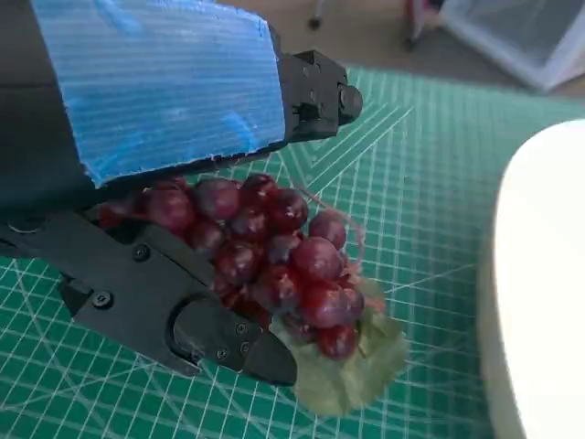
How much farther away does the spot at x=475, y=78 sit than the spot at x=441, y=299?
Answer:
112.2 cm.
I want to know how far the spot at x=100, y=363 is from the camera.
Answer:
16.4 cm.
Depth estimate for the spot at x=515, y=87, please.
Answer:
130.1 cm.
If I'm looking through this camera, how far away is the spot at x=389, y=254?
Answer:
20.5 cm.
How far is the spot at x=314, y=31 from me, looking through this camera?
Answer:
141.5 cm.
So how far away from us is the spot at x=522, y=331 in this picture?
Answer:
17.9 cm.
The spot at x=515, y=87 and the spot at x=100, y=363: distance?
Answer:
155.9 cm.
